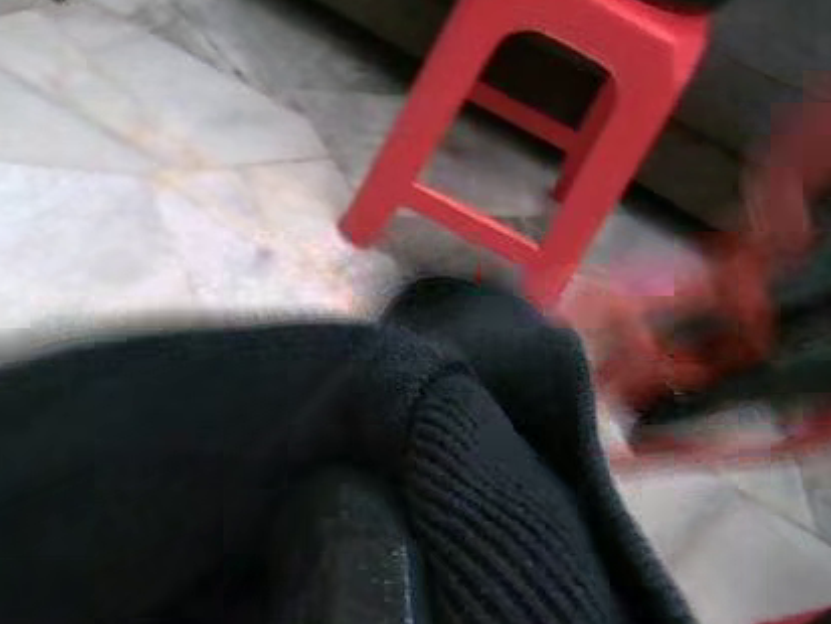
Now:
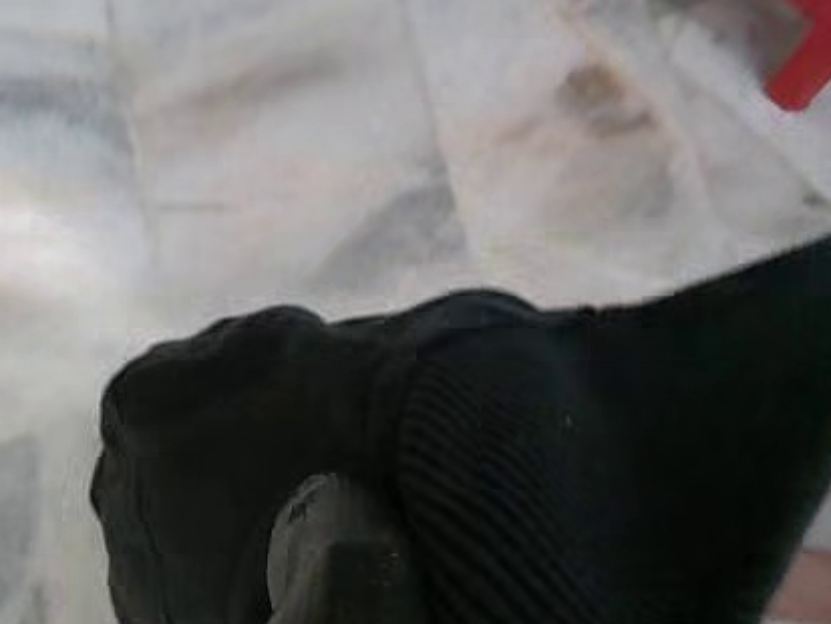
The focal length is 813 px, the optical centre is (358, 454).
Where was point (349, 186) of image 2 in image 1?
hidden
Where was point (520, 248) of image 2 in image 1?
hidden
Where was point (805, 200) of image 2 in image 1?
hidden
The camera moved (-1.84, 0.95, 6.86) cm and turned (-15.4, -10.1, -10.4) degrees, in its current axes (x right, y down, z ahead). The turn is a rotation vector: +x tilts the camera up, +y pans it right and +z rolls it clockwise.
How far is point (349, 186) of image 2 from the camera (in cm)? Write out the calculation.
Match in image 1: hidden, so can't triangulate
Depth ≈ 83.0 cm
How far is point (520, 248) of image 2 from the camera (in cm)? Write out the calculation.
Match in image 1: hidden, so can't triangulate
Depth ≈ 87.0 cm
